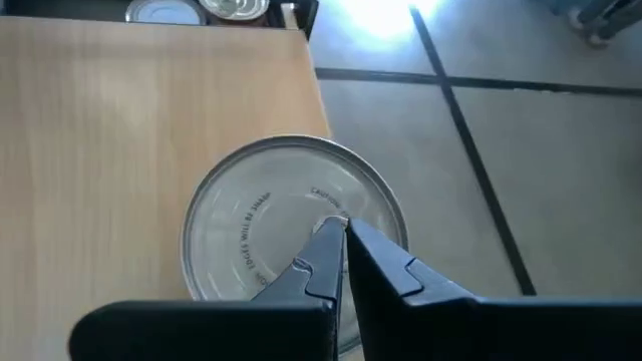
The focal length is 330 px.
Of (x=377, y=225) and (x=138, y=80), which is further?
(x=138, y=80)

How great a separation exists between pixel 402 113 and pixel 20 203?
62.21 inches

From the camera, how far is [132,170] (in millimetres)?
179

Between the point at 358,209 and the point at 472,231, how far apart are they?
1.405m

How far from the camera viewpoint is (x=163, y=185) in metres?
0.180

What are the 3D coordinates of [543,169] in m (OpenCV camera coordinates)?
(1.126, -0.057, 1.645)

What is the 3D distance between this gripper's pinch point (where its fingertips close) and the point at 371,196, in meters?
0.029

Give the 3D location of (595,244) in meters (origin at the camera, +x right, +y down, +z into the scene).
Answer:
(1.279, 0.294, 1.508)

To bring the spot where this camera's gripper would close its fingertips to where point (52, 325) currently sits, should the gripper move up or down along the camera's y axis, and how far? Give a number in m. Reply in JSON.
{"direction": "down", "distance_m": 0.044}

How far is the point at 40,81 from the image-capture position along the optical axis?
187mm

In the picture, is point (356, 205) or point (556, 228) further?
point (556, 228)

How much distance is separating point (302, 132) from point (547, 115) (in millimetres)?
2127

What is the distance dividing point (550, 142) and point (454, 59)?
70.0cm

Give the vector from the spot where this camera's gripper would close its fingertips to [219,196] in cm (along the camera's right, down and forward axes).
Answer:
(-5.0, -1.3, 1.7)

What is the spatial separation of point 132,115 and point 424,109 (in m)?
1.620

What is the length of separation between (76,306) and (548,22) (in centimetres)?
312.7

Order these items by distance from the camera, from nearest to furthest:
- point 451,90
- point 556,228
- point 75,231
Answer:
point 75,231 → point 556,228 → point 451,90

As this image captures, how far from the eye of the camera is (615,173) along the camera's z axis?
1.767 meters

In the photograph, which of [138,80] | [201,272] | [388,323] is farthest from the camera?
[138,80]

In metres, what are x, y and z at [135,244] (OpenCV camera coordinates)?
(-0.093, 0.032, 0.163)

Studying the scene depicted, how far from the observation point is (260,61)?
0.235 metres

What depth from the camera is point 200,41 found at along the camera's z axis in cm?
22.9

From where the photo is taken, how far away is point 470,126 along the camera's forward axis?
1668 mm

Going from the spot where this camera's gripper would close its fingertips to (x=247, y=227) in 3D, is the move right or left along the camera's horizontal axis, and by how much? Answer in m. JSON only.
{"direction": "left", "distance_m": 0.039}

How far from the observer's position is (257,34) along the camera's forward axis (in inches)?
9.64

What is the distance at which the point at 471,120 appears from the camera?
1692 millimetres

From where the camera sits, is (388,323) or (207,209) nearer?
(388,323)
